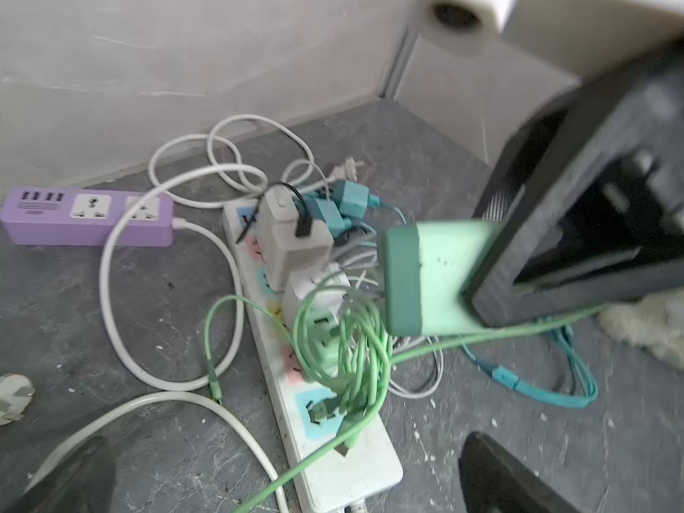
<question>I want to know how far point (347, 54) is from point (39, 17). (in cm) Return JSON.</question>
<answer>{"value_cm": 48.2}</answer>
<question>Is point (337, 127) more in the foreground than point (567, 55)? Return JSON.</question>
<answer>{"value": false}</answer>
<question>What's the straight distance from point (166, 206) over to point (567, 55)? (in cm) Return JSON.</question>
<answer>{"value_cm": 35.1}</answer>
